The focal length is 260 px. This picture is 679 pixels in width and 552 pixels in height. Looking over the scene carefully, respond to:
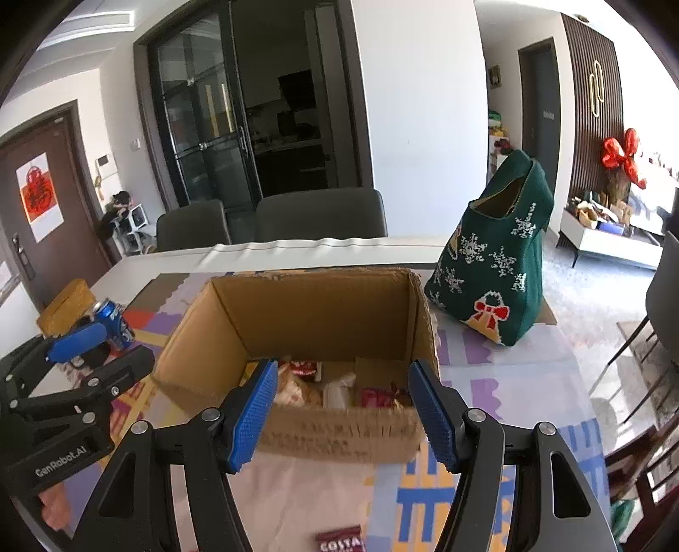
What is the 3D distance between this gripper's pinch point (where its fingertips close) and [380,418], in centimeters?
4.5

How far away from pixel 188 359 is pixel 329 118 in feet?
4.95

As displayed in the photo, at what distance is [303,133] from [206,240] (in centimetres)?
292.6

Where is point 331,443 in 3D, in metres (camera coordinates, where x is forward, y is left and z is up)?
(0.184, 0.010, -0.120)

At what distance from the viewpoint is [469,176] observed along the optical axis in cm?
112.0

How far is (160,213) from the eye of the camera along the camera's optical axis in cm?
160.9

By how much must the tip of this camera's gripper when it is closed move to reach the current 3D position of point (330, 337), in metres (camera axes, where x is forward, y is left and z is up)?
(0.184, 0.017, -0.018)

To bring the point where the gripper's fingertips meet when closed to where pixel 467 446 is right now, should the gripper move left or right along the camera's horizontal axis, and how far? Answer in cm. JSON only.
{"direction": "right", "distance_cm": 3.5}

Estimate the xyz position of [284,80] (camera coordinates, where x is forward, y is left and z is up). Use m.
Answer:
(2.492, 0.768, 2.747)

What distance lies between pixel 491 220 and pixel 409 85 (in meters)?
1.08

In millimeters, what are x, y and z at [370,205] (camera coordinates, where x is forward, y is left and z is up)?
(635, -69, 220)

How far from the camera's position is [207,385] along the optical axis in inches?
9.90

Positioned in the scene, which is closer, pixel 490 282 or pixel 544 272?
pixel 490 282

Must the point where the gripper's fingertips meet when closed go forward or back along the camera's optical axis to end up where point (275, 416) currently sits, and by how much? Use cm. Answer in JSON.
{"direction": "forward", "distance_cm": 2.8}

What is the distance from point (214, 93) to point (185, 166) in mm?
588

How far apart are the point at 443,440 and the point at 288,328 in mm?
260

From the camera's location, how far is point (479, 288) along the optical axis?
0.30 metres

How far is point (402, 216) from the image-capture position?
1334 millimetres

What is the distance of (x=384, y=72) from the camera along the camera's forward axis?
0.87m

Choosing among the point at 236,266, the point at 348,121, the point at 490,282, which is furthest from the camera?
the point at 348,121

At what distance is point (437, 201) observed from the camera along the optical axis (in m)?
1.25

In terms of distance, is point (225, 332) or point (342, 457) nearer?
point (342, 457)

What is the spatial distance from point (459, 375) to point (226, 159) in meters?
1.73

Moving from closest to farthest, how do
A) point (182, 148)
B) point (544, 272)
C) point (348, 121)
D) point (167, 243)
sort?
point (167, 243), point (348, 121), point (182, 148), point (544, 272)

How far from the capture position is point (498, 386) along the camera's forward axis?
0.28 m

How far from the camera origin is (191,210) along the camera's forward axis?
2.667 ft

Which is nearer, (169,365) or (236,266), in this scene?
(169,365)
